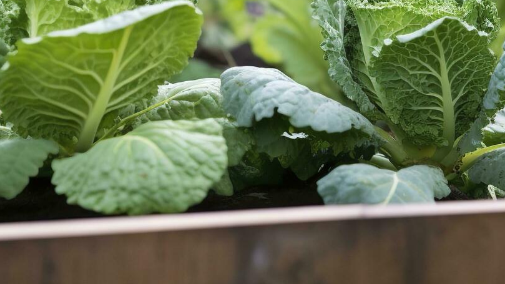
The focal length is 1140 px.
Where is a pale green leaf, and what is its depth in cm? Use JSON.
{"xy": [93, 70], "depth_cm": 96.0}
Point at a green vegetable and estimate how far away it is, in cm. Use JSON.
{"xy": [434, 75], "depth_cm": 101.7}
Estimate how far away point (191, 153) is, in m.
0.94
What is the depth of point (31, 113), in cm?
98.6
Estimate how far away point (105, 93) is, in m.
0.98
